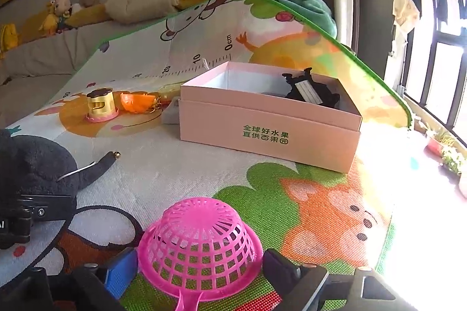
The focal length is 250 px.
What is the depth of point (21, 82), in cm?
123.8
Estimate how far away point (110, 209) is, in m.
0.207
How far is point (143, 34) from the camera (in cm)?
75.5
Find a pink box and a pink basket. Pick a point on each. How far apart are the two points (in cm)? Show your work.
Pink box: at (227, 107), depth ≈ 25.4 cm
Pink basket: at (198, 253), depth ≈ 12.0 cm
Offset in the image plane ≈ 12.2 cm
Depth offset = 25.4 - 12.0 = 13.4 cm
Straight-line distance = sqrt(offset in the image plane^2 + depth offset^2) = sqrt(12.2^2 + 13.4^2) = 18.1 cm
